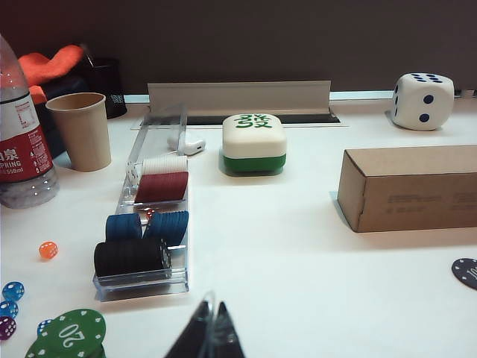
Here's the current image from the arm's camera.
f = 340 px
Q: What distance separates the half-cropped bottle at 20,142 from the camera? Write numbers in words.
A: thirty-seven centimetres
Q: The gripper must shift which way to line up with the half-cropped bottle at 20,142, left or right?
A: left
